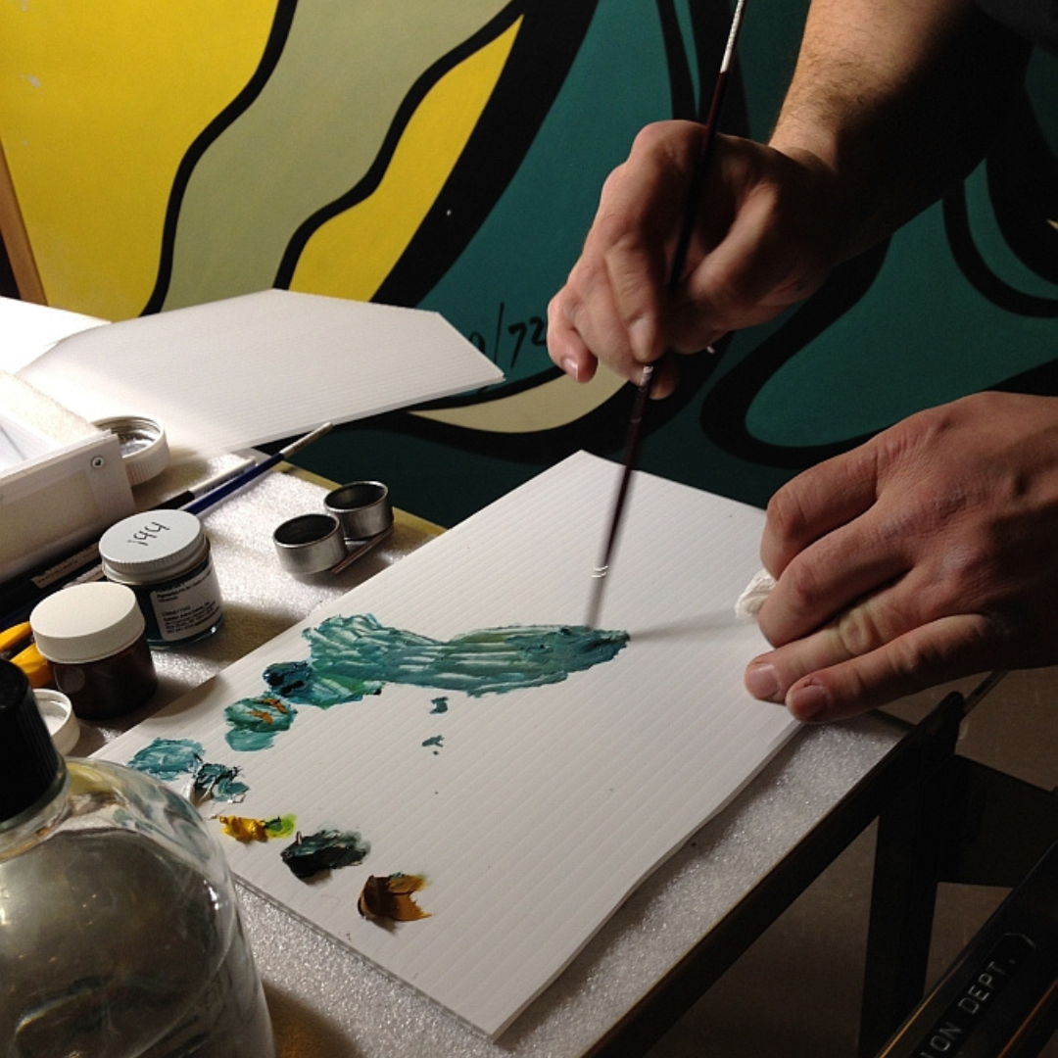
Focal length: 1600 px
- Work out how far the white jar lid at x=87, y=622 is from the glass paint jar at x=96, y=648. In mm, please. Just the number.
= 12
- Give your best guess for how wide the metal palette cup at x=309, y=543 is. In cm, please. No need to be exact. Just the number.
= 4
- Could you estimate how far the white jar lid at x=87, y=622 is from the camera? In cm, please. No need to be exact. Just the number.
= 72
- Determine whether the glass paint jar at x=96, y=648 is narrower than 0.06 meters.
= Yes.
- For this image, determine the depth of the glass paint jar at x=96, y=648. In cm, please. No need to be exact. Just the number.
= 71
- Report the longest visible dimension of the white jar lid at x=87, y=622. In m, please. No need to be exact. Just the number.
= 0.05
